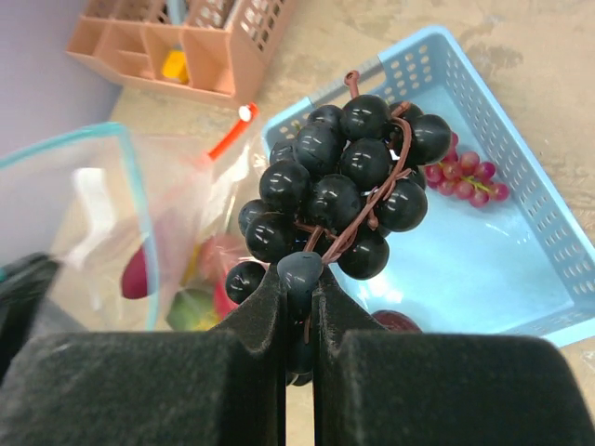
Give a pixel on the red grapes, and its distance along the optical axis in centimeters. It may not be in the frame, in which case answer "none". [462, 177], 35.6 centimeters
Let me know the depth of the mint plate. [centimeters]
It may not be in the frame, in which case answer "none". none
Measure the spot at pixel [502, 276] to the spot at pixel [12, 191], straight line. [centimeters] 71.3 centimeters or so.
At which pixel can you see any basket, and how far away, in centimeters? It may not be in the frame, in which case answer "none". [521, 243], 34.7 centimeters
